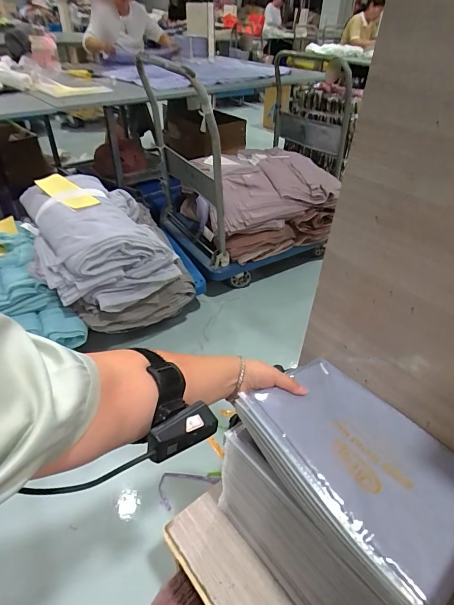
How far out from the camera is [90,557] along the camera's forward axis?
86.2 centimetres

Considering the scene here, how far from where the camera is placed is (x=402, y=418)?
519 millimetres

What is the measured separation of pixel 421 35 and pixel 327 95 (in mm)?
1567

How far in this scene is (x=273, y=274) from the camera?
1712mm

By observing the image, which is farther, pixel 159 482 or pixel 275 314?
pixel 275 314

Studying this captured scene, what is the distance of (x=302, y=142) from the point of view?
6.116ft

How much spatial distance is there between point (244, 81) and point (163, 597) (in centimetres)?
218.9

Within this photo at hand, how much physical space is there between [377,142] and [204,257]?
1151mm

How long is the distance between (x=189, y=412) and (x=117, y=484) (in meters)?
0.77

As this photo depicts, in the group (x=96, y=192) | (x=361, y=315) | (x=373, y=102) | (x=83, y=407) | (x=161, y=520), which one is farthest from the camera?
(x=96, y=192)

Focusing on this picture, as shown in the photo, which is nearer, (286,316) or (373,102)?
(373,102)

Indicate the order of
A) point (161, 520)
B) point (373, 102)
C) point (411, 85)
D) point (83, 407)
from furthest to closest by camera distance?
1. point (161, 520)
2. point (373, 102)
3. point (411, 85)
4. point (83, 407)

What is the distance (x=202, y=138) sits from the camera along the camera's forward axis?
2.24m

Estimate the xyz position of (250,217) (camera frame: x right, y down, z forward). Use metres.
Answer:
(0.090, -0.328, 1.399)

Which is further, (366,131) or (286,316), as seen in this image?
(286,316)

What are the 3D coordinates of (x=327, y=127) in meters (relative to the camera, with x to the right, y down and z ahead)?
(0.495, -0.860, 1.782)

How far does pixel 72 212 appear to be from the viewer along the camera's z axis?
1138 mm

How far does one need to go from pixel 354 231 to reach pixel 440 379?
21.8 cm

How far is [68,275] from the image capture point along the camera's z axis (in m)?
1.05

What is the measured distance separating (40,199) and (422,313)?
1.22m

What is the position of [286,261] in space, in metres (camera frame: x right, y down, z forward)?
(0.274, -0.188, 1.661)

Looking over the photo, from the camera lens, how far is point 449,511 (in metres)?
0.41

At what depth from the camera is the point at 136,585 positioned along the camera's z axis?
0.82 meters
